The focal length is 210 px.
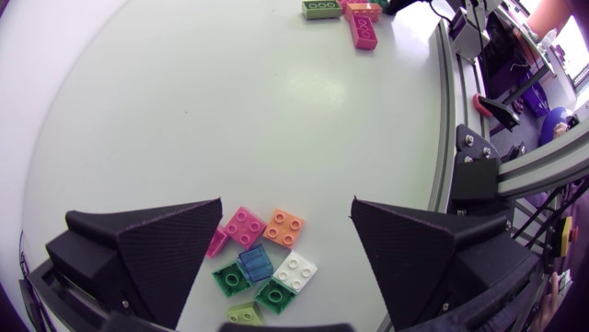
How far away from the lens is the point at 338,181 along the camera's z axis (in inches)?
8.66

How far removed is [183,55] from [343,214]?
1.070ft

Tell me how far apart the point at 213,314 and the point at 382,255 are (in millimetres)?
212

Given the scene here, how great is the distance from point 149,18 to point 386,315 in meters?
0.69

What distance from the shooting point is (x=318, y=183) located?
220 millimetres

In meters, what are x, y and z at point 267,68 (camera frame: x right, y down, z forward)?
(-0.023, -0.110, 0.269)

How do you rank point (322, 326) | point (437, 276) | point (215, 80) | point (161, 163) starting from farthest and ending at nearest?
point (215, 80), point (161, 163), point (322, 326), point (437, 276)

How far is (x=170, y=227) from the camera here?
6.4cm

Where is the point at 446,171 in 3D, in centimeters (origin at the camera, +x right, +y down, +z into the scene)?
(18.8, 2.5, 18.8)

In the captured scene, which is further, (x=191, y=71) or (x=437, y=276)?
(x=191, y=71)

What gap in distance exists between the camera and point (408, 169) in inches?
8.66

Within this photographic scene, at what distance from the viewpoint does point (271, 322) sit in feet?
0.57

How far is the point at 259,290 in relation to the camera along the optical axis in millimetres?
168

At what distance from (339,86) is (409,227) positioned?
22.6 cm

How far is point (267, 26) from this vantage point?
29.8 centimetres

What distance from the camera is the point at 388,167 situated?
0.22 metres

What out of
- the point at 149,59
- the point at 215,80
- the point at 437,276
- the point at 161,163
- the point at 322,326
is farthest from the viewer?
the point at 149,59

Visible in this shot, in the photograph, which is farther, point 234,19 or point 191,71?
point 234,19

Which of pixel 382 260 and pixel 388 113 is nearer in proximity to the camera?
pixel 382 260

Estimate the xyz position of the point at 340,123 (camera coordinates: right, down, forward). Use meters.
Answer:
(0.067, -0.032, 0.240)

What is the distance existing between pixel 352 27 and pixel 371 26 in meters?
0.03

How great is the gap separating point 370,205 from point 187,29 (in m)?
0.40

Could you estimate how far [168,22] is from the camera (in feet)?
1.07
